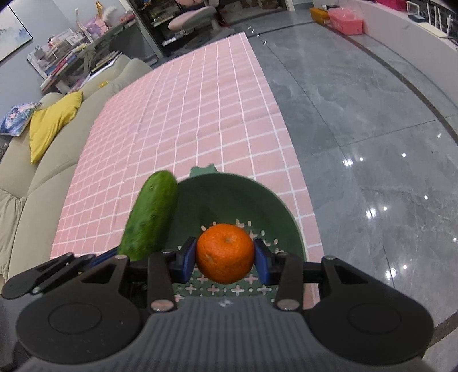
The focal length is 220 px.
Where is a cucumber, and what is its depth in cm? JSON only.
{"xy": [151, 215], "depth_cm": 16.1}
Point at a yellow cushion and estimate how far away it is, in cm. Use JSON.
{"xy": [51, 123], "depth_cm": 91.5}
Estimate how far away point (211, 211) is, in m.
0.261
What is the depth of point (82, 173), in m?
0.540
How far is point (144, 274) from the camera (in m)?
0.087
